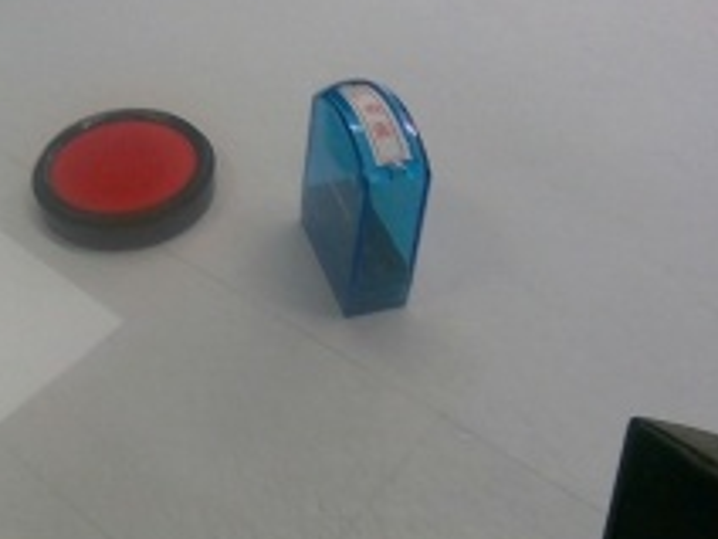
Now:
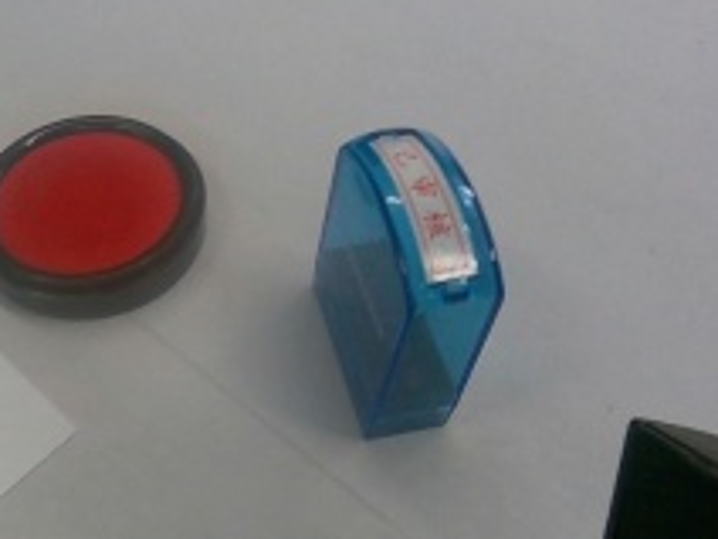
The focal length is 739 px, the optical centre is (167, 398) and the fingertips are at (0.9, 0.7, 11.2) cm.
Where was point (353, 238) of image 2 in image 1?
[330, 176]
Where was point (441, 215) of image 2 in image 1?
[385, 124]
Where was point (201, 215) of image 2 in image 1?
[212, 172]
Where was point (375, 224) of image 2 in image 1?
[345, 151]
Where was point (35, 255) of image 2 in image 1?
[85, 201]
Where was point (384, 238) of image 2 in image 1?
[352, 165]
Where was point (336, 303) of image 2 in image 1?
[318, 222]
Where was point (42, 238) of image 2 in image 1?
[90, 190]
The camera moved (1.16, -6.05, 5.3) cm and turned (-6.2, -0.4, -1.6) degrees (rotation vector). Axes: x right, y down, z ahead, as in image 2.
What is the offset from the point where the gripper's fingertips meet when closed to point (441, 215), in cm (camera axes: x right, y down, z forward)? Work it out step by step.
Same point in image 1: (385, 124)
Lens distortion: small
With the camera's turn undone = (385, 124) rotated by (6.2, 0.4, 1.6) degrees = (410, 35)
Disparity in y = 35 - 215 = -180 px
Pixels from centre = 35 - 398 = -363 px
Depth = (focal length * move down - pixels from centre * move ahead) / disparity = (739 * (-6.05) - (-363) * 5.3) / (-180) = (-4470.95 - (-1923.9)) / (-180) = -2547.05 / (-180) = 14.2 cm
Right of the camera = (x - centre x) * depth / focal length = (441 - 167) * 14.2 / 739 = 5.3 cm
Down from the camera = (y - centre y) * depth / focal length = (215 - 398) * 14.2 / 739 = -3.5 cm
Offset = (right, down, depth) - fingertips = (5.3, -3.5, 14.2) - (0.9, 0.7, 11.2) = (4.4, -4.2, 3.0) cm
Between the fingers? no
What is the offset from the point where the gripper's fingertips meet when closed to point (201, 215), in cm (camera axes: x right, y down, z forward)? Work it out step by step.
Same point in image 1: (212, 172)
Lens distortion: small
With the camera's turn undone = (212, 172) rotated by (6.2, 0.4, 1.6) degrees = (227, 83)
Disparity in y = 83 - 215 = -132 px
Pixels from centre = 83 - 398 = -315 px
Depth = (focal length * move down - pixels from centre * move ahead) / disparity = (739 * (-6.05) - (-315) * 5.3) / (-132) = (-4470.95 - (-1669.5)) / (-132) = -2801.45 / (-132) = 21.2 cm
Right of the camera = (x - centre x) * depth / focal length = (201 - 167) * 21.2 / 739 = 1.0 cm
Down from the camera = (y - centre y) * depth / focal length = (215 - 398) * 21.2 / 739 = -5.2 cm
Offset = (right, down, depth) - fingertips = (1.0, -5.2, 21.2) - (0.9, 0.7, 11.2) = (0.1, -5.9, 10.0) cm
Between the fingers? no
